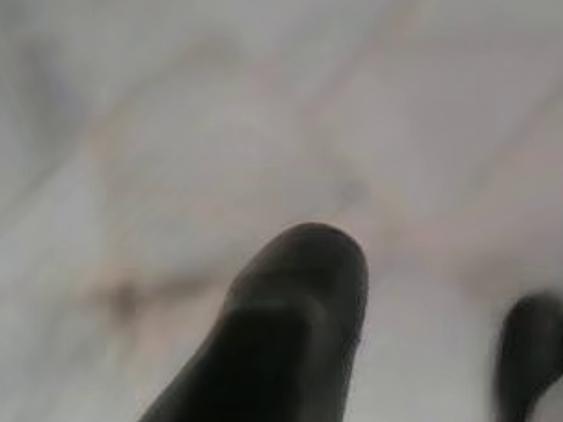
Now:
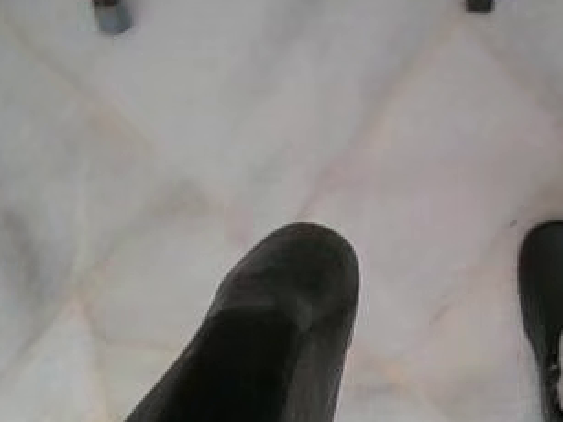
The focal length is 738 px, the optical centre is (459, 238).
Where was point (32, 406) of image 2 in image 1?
[33, 247]
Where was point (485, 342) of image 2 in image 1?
[511, 217]
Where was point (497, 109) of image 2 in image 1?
out of view
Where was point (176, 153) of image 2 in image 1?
out of view
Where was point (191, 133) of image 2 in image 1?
out of view
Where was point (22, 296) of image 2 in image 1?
[38, 128]
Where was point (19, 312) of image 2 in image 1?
[32, 145]
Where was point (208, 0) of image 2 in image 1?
out of view
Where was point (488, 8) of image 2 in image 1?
out of view
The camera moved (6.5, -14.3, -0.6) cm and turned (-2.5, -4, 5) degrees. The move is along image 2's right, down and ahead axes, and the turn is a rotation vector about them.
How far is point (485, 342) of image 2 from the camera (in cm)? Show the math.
Match in image 1: (511, 217)
Lens distortion: small
Without the rotation = (511, 217) rotated by (2.5, 4, -5) degrees = (560, 178)
Disparity in y = 178 - 342 = -164 px
Pixels from centre = 178 - 238 = -60 px
Depth = (focal length × move down - pixels from centre × move ahead) / disparity = (738 × (-14.3) - (-60) × (-0.6)) / (-164) = (-10553.4 - 36) / (-164) = -10589.4 / (-164) = 64.6 cm
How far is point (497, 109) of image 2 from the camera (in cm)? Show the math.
Match in image 1: out of view, so can't triangulate
Depth ≈ 62.8 cm
